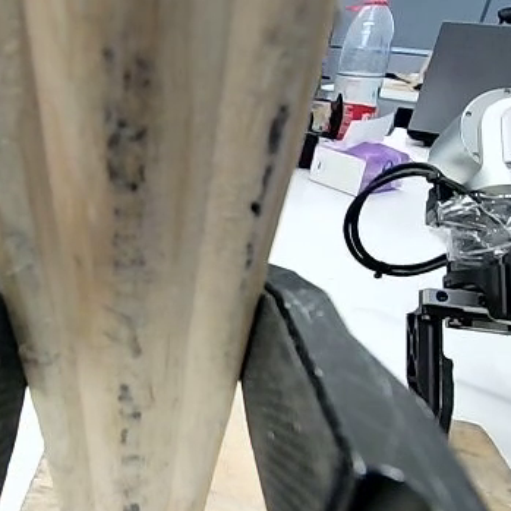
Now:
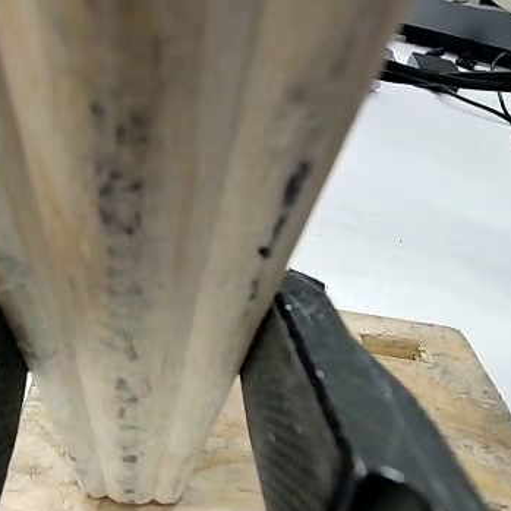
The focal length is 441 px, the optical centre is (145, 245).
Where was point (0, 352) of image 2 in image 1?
on the gripper
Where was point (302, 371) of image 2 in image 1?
on the gripper
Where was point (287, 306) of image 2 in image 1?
on the gripper
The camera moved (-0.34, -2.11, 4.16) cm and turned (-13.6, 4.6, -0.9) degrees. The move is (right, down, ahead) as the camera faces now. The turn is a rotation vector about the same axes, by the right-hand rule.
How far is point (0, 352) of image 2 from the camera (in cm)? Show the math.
In image 1: it moves with the camera, so can't triangulate
Depth by eye ~ 6.8 cm
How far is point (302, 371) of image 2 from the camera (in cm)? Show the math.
In image 1: it moves with the camera, so can't triangulate
Depth by eye ~ 6.1 cm
